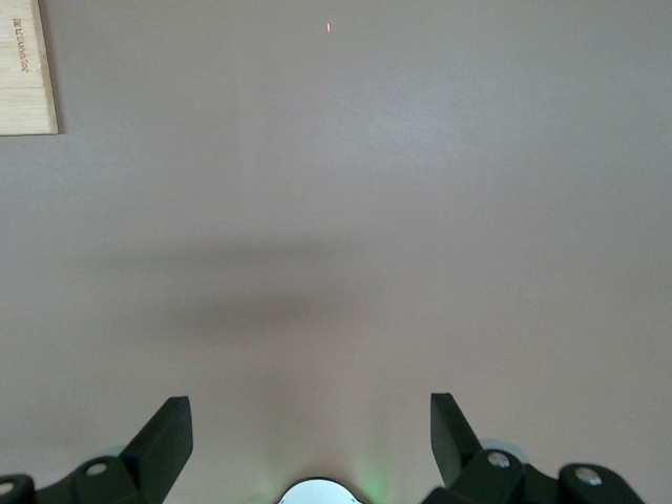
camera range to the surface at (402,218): 0.626 meters
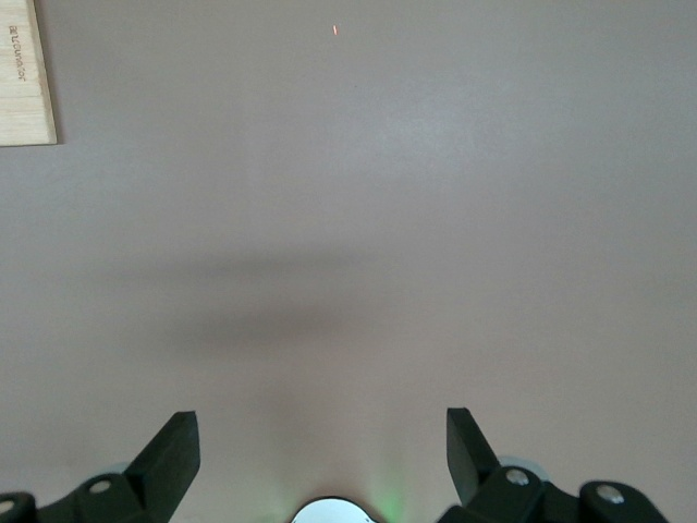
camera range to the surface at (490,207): 0.617 meters
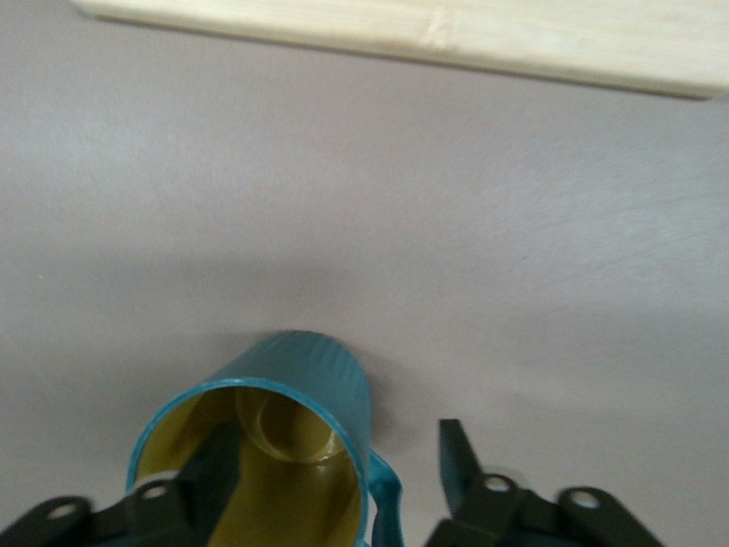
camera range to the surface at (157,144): 0.223 meters
